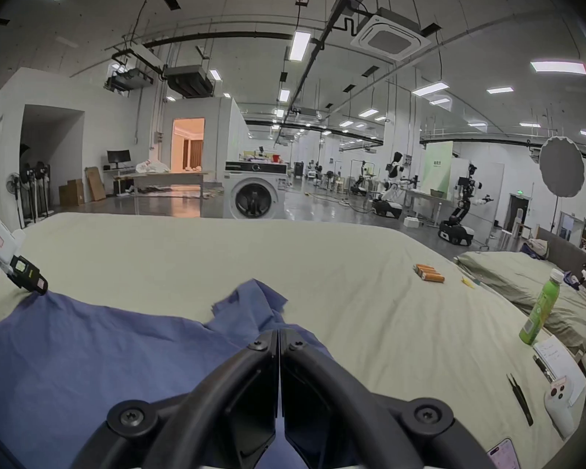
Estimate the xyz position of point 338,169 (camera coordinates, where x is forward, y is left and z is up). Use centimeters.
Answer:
(777.0, -176.5, 253.3)

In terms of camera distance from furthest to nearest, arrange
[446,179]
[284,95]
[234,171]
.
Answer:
[284,95]
[446,179]
[234,171]

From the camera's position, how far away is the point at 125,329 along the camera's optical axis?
0.228 meters

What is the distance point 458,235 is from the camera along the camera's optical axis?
3.032 metres

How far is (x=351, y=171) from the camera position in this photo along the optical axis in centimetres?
768.5

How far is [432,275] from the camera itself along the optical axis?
0.513 m

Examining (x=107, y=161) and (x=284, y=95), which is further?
(x=284, y=95)

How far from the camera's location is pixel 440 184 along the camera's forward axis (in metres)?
4.194

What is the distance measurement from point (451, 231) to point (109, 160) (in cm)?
797.2

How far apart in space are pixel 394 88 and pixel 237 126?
18.971 ft

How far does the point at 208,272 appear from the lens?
17.39 inches

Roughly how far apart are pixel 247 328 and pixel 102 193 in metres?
6.178

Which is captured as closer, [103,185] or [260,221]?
[260,221]

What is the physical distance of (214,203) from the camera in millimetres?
4482

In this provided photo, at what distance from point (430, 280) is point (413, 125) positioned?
298.83 inches

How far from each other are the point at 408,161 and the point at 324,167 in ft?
10.263

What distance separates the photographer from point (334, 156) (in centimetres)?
766.9

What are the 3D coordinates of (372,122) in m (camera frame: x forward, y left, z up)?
(7.290, -3.242, 4.536)

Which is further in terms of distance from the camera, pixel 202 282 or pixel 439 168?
pixel 439 168

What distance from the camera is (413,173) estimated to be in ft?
20.727

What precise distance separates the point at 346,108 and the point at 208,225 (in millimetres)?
8783

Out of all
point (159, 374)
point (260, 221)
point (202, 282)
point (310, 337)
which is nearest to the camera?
point (159, 374)

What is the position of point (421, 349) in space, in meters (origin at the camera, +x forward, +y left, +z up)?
(0.266, -0.214, -0.186)
